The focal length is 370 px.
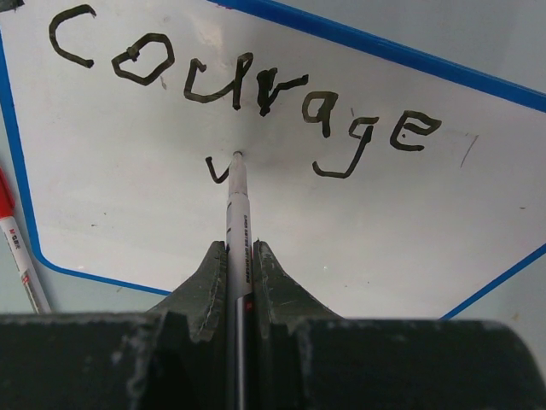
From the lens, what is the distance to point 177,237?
0.735 feet

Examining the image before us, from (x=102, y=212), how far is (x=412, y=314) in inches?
9.14

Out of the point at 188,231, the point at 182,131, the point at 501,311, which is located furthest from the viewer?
the point at 501,311

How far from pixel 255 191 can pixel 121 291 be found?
15.6cm

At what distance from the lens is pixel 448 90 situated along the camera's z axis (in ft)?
0.50

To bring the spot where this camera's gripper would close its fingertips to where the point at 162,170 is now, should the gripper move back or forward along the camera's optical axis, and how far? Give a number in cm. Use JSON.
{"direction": "forward", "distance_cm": 3.6}

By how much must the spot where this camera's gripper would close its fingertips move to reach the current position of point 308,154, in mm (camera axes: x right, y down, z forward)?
(29, -42, 29)

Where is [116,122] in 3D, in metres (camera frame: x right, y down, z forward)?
(-0.072, -0.038, 0.164)

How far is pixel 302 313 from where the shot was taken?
79 millimetres

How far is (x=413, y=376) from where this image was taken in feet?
0.10

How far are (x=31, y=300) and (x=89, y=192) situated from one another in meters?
0.12

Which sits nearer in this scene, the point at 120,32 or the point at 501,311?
the point at 120,32

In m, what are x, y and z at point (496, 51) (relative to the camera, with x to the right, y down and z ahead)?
(0.217, -0.149, 0.373)

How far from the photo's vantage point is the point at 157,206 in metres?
0.20

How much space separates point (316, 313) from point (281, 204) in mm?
127

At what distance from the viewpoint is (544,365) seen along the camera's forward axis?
373mm

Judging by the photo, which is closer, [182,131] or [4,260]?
[182,131]

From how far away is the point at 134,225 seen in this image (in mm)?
216

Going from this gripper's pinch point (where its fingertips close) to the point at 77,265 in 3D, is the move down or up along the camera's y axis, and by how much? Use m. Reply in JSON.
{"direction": "down", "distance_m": 0.024}

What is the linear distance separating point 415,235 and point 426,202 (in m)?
0.03

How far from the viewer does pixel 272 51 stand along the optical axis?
14.2 centimetres

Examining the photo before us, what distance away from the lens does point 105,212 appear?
0.677 ft

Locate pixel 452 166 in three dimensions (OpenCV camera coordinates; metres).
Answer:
(0.085, -0.018, 0.181)

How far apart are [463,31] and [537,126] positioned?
251 mm

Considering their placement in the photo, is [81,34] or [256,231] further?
[256,231]

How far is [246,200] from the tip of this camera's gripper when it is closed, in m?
0.02

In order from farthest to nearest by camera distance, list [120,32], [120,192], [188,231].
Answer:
[188,231]
[120,192]
[120,32]
